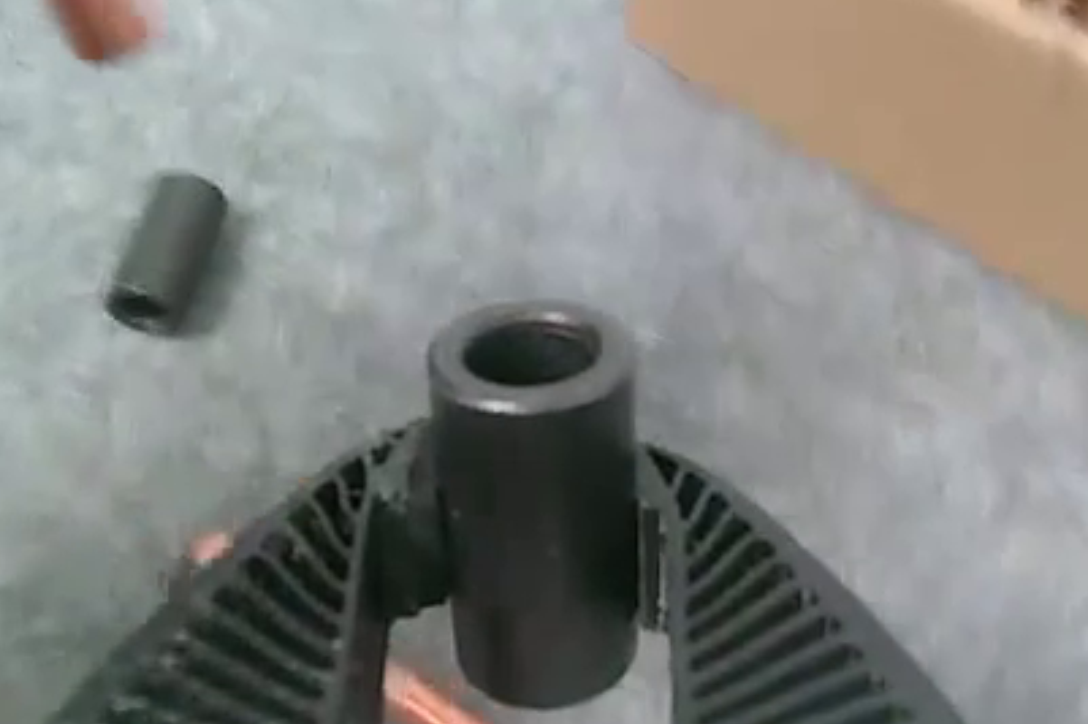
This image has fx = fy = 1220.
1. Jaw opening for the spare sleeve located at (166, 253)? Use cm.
1.8 centimetres.
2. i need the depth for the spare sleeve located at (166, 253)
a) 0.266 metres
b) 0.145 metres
a
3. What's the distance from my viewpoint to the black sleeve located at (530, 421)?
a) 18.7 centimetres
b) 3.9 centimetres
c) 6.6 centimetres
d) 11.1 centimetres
d
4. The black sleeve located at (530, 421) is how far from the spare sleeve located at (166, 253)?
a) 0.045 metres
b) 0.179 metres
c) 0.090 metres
b
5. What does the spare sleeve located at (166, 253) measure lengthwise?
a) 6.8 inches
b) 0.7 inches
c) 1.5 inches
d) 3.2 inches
c
